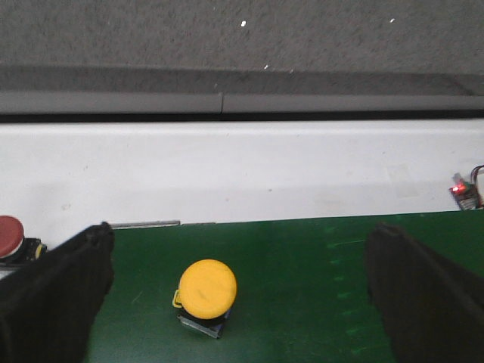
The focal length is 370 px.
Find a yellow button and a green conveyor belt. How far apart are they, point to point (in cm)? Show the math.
Yellow button: at (207, 287), depth ≈ 25.7 cm
Green conveyor belt: at (303, 309), depth ≈ 31.2 cm
Offset across the image ≈ 8.3 cm
Depth offset = 31.2 - 25.7 = 5.5 cm
Straight-line distance = sqrt(offset across the image^2 + depth offset^2) = sqrt(8.3^2 + 5.5^2) = 10.0 cm
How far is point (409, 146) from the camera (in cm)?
50.8
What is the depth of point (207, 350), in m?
0.289
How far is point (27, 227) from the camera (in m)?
0.398
